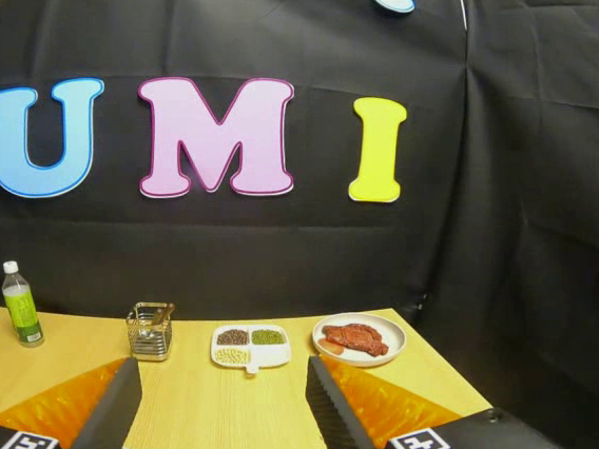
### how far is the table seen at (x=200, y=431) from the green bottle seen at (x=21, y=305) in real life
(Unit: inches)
About 17.7 inches.

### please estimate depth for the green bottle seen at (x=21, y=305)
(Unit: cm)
About 50.1 centimeters.

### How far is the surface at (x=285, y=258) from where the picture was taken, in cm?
About 84.9 centimeters.

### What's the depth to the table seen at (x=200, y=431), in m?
About 0.401 meters.

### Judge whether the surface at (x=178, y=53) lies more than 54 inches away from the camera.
No.

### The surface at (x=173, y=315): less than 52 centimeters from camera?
No.

